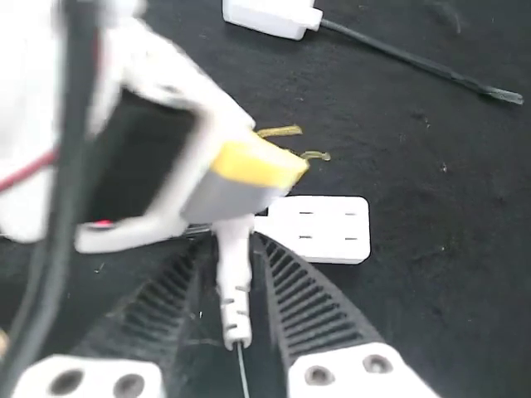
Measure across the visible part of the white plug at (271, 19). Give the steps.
Actual size ≈ 6.0 cm
Endpoints: (225, 19), (320, 19)
Size in the image = 320 − 225 = 95 px
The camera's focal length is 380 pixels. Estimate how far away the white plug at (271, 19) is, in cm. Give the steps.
Depth = focal length × actual size / size in the image = 380 × 6.0 / 95 = 24.0 cm
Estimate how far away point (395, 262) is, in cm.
19.8
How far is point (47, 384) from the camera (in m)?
0.069
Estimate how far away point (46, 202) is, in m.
0.084
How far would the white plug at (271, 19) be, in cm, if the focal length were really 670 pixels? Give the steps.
Depth = focal length × actual size / size in the image = 670 × 6.0 / 95 = 42.3 cm
